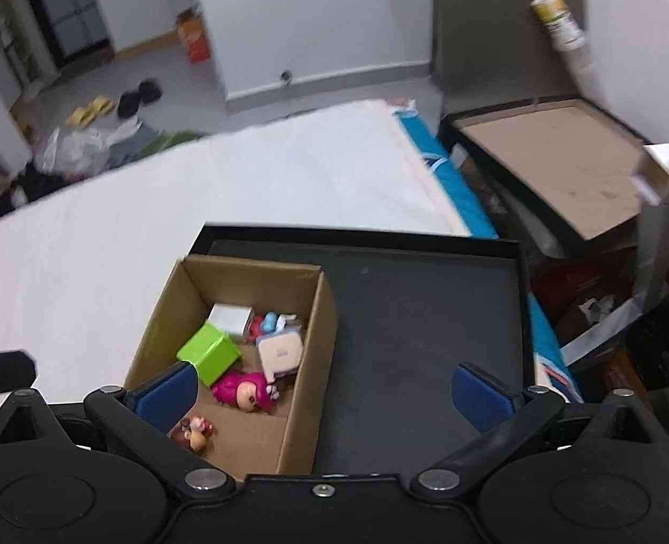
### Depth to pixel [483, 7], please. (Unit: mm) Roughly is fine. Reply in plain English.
In this image, the depth of pixel [483, 7] is roughly 635 millimetres.

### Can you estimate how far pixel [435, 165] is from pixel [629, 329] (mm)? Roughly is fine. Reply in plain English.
The real-world distance between pixel [629, 329] and pixel [435, 165] is approximately 490 millimetres.

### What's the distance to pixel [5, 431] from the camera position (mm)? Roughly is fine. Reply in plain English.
In camera coordinates, pixel [5, 431] has a depth of 59 millimetres.

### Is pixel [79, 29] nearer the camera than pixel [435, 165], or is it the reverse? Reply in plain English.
Looking at pixel [79, 29] and pixel [435, 165], what sits nearer the lens is pixel [435, 165].

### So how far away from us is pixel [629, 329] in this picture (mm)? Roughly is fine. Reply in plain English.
Pixel [629, 329] sits 599 millimetres from the camera.

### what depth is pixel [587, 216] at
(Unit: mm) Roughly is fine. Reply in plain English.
In this image, the depth of pixel [587, 216] is roughly 522 millimetres.

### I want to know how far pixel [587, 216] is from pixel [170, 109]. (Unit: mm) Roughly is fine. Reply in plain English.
The direct distance between pixel [587, 216] and pixel [170, 109] works out to 1780 millimetres.

